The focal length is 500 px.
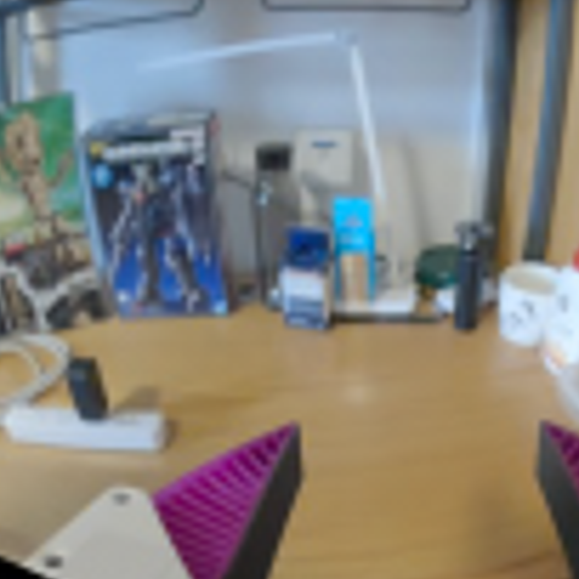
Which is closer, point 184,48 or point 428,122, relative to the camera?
point 184,48

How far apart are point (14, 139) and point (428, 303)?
2.309 ft

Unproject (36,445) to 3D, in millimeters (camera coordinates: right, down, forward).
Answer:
(-334, 201, 545)

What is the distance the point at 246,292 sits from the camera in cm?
84.7

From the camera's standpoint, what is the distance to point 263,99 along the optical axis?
78.4 centimetres

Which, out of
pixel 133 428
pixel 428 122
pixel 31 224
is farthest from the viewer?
pixel 428 122

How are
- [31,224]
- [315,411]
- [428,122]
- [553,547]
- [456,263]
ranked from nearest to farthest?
[553,547]
[315,411]
[456,263]
[31,224]
[428,122]

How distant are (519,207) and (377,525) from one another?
57.1 centimetres

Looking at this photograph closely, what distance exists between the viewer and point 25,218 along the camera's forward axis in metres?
0.69

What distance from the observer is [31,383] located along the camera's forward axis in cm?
65.0

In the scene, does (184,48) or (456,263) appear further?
(184,48)

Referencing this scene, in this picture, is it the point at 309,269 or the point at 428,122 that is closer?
the point at 309,269

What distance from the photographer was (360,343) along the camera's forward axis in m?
0.70

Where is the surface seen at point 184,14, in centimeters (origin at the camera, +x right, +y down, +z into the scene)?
(-19.5, -43.3, 70.9)

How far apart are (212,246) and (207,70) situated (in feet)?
0.98

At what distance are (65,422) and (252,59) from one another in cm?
60.9

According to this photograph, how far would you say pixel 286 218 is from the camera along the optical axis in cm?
71.5

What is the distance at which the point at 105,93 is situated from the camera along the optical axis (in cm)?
78.0

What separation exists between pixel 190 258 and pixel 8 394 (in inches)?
14.13

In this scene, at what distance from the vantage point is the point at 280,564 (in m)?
0.41

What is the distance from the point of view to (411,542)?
0.41 meters

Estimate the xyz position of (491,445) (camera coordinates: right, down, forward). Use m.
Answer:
(0.214, 0.179, 0.500)

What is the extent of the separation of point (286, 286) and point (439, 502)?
373 millimetres
